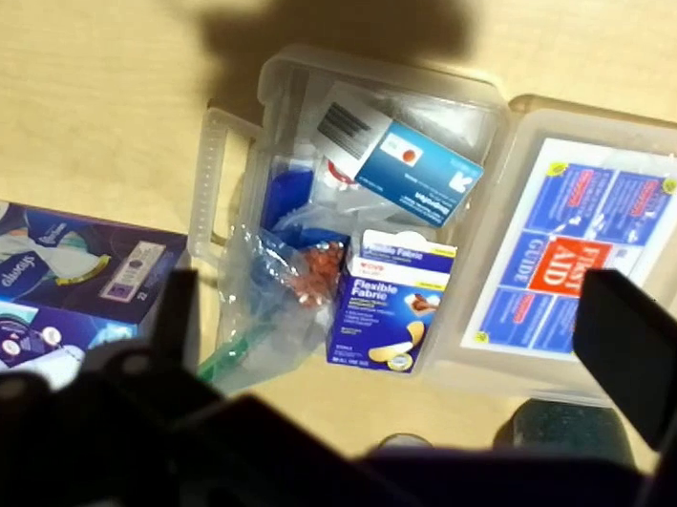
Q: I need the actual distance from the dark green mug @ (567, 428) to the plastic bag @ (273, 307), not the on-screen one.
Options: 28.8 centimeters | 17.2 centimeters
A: 28.8 centimeters
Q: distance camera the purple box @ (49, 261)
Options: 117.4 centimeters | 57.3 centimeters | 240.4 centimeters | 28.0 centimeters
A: 57.3 centimeters
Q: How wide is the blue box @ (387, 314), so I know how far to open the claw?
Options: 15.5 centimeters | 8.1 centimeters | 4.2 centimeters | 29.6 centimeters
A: 8.1 centimeters
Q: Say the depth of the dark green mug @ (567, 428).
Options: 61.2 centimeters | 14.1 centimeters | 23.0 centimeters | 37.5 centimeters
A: 61.2 centimeters
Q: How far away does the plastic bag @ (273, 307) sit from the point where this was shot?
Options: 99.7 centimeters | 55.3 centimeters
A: 55.3 centimeters
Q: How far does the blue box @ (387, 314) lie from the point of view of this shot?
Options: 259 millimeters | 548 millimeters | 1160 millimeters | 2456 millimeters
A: 548 millimeters
